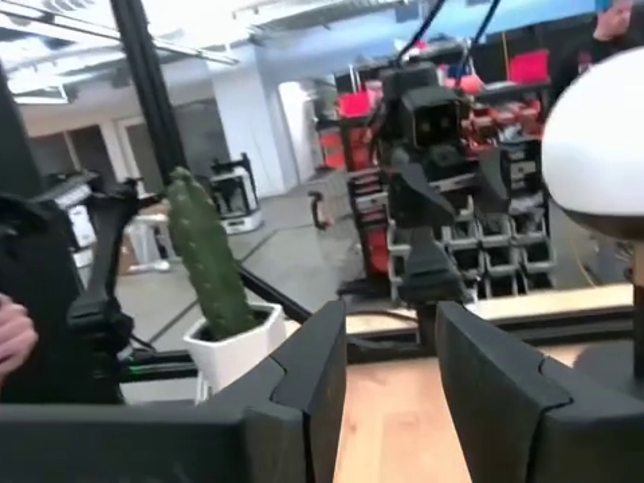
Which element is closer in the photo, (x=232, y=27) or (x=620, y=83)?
(x=620, y=83)

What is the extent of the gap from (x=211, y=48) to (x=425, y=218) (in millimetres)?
5498

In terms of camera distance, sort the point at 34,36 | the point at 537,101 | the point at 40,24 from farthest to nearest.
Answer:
the point at 34,36 → the point at 40,24 → the point at 537,101

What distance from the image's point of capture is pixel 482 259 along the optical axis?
2.185 metres

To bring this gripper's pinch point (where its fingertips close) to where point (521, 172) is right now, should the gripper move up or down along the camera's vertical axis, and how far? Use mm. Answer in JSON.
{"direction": "up", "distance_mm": 85}

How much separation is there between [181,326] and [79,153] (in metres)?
2.805

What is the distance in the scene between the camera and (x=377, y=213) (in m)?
0.424

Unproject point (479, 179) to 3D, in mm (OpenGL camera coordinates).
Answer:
(145, 57, -388)

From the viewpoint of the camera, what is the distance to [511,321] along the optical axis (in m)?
0.697

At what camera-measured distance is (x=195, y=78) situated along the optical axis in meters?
5.270

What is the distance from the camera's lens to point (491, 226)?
2.187m

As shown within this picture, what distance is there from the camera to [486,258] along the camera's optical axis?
85.99 inches

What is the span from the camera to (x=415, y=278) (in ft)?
2.139

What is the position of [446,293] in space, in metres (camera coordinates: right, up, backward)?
(0.189, -0.078, -0.643)

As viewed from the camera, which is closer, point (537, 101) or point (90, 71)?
point (537, 101)

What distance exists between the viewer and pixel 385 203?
1.344ft

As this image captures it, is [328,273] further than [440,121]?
Yes

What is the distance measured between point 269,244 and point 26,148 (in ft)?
10.323

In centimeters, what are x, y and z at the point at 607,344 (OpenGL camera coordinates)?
(39.5, -14.2, -57.0)

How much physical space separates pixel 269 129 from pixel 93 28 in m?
2.040

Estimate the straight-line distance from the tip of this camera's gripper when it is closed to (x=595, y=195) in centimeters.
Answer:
40.9

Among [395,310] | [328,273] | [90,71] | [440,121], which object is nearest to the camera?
[440,121]

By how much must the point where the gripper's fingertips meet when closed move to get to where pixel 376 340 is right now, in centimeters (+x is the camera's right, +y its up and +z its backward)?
(7.8, -15.1, -63.3)

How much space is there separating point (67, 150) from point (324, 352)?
5681 millimetres

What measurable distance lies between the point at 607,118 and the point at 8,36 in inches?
202.07

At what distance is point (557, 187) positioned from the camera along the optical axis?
0.461 meters

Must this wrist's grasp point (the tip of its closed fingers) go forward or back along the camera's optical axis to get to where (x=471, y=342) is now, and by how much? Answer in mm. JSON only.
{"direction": "back", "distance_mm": 30}
